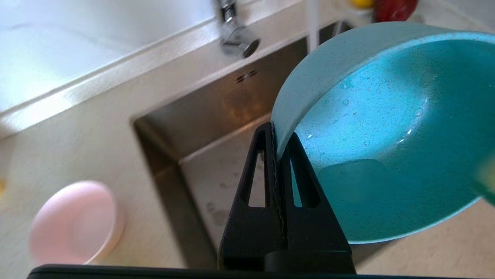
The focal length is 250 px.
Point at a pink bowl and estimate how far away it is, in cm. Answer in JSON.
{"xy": [78, 223], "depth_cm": 38.3}
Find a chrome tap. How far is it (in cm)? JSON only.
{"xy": [239, 42], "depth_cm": 42.2}
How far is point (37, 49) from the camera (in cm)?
39.0
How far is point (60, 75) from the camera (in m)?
0.439
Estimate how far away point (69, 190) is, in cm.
36.6
